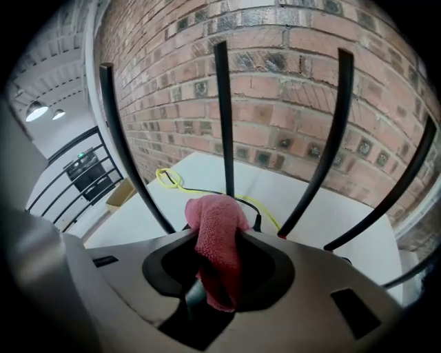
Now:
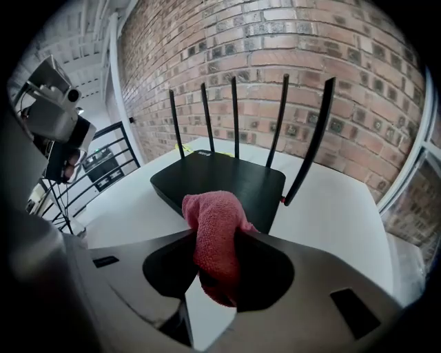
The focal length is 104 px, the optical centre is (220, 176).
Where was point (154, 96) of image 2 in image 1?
[130, 93]
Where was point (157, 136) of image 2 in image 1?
[137, 143]
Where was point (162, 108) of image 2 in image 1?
[141, 109]
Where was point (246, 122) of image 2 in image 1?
[272, 137]
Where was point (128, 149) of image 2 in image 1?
[108, 157]
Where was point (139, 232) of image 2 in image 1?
out of view
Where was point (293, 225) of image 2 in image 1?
out of view
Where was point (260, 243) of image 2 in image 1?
on the gripper
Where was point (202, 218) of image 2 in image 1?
on the gripper
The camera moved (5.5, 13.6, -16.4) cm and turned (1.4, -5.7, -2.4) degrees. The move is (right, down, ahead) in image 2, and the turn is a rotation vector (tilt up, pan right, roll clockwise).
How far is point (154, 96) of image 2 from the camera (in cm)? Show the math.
In image 1: (130, 93)
Lens distortion: too large to triangulate
Depth ≈ 63.6 cm
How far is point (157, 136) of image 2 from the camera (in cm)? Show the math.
In image 1: (137, 143)
Lens distortion: too large to triangulate
Depth ≈ 92.8 cm
